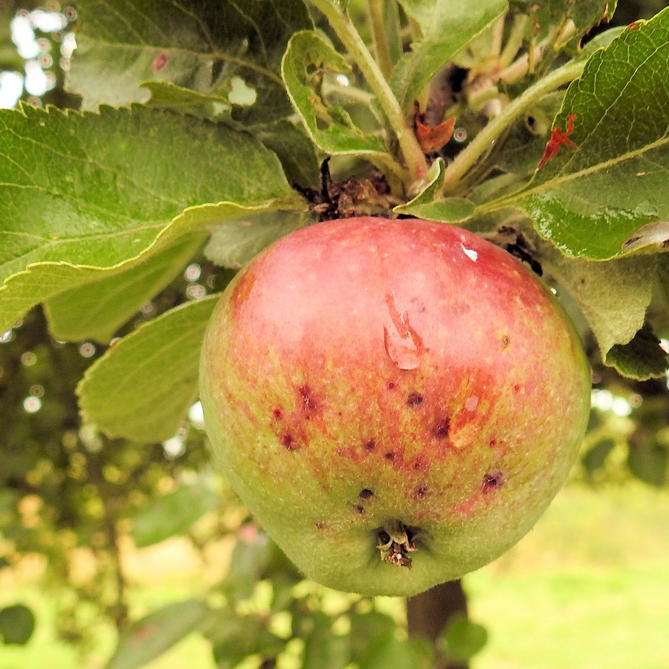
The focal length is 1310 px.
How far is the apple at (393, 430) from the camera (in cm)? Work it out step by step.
Edges: (200, 401), (590, 401)
True size ≈ 6.5 cm
Size in the image = 590 - 200 = 390 px
Distance from the camera = focal length × true size / size in the image = 1310 × 6.5 / 390 = 21.8 cm
